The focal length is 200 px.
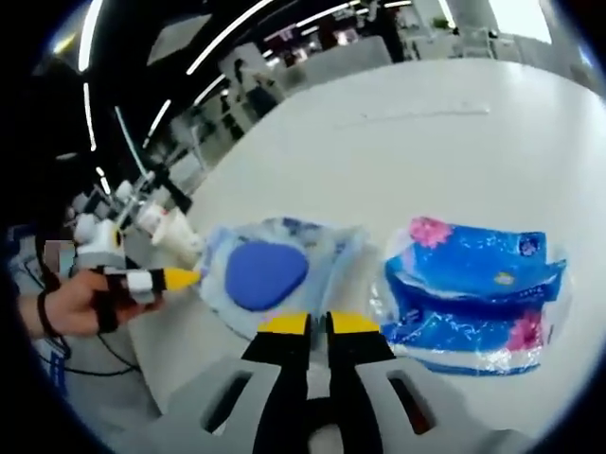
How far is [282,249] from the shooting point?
0.647ft

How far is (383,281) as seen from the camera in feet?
0.381

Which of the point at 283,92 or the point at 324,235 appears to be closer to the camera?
the point at 324,235

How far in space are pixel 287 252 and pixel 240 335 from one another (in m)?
0.096

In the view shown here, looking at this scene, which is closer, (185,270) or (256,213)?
(185,270)

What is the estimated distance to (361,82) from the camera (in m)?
0.550

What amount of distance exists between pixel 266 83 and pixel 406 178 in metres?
3.343

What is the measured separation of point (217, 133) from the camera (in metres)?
3.771

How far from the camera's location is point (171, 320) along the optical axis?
228mm

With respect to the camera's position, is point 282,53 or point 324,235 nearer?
point 324,235

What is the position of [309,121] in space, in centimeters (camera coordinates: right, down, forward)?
(-0.5, -25.2, 45.9)

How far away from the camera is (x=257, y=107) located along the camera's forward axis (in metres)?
2.893

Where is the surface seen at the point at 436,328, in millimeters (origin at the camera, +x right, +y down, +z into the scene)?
(78, 67, 94)

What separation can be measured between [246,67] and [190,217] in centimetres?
323.0

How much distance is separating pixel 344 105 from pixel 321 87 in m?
0.434

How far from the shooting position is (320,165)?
291 millimetres

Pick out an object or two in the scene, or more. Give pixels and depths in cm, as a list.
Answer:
- blue tissue pack [473, 293]: 8.1 cm
- wipe pack [270, 274]: 18.4 cm

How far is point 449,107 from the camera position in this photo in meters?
0.245
